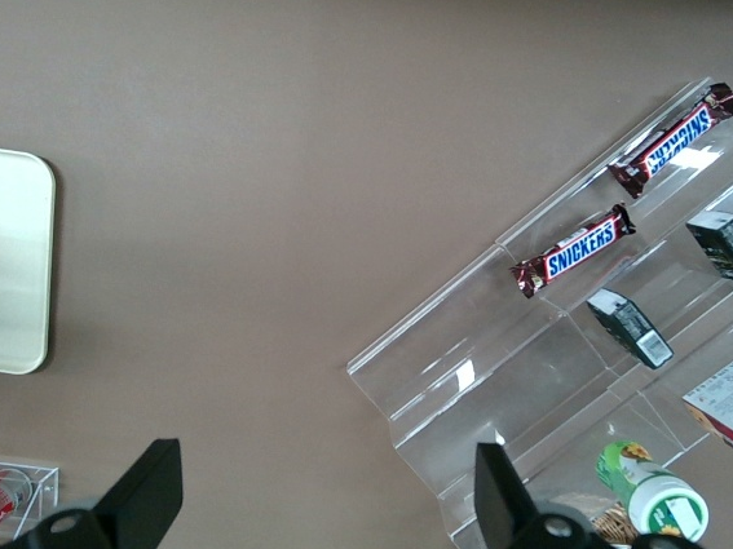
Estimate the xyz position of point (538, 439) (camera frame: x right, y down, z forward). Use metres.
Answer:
(0.205, 0.197, 0.614)

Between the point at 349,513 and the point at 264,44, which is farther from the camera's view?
the point at 349,513

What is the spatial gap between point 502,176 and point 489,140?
44 millimetres

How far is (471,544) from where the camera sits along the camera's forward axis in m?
0.58

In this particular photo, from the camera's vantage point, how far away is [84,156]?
591 mm

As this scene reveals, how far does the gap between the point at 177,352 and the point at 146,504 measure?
0.53 meters

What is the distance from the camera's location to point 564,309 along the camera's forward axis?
569 millimetres

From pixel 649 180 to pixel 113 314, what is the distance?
24.72 inches

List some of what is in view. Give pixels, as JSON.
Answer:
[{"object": "tray", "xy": [0, 284]}]

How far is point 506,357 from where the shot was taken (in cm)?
59.6

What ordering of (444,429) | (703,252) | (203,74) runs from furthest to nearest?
(444,429), (203,74), (703,252)

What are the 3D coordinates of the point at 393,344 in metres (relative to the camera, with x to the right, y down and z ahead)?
(0.032, 0.083, 0.609)

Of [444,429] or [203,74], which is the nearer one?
[203,74]

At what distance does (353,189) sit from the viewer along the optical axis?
58.9cm

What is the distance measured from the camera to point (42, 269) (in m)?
0.61

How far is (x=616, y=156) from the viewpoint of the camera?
1.850 feet

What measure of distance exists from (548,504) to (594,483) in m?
0.06

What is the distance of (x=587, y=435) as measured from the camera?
0.60m
